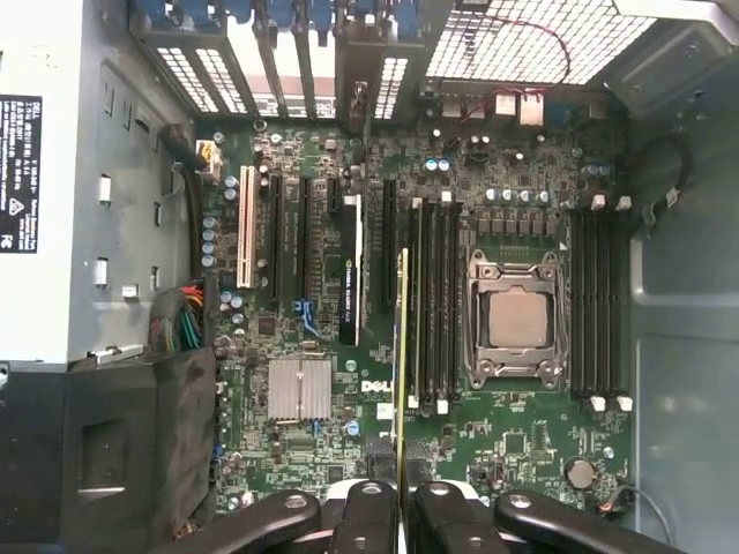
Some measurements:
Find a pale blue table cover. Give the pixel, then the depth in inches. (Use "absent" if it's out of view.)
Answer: absent
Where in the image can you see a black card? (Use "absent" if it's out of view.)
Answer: (x=350, y=271)
